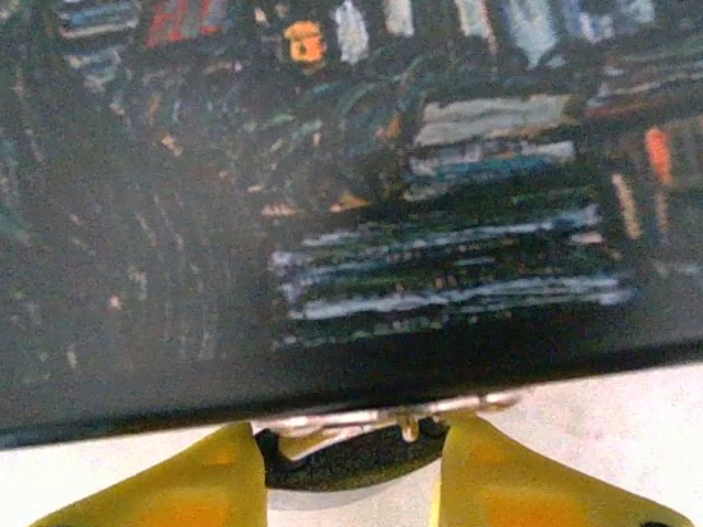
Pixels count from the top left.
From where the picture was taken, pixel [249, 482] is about 2.9 in away.
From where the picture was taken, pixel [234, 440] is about 3.3 in away.
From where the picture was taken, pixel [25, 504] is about 5.3 in away.
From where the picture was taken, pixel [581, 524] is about 2.5 in away.
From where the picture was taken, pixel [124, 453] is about 5.2 in away.
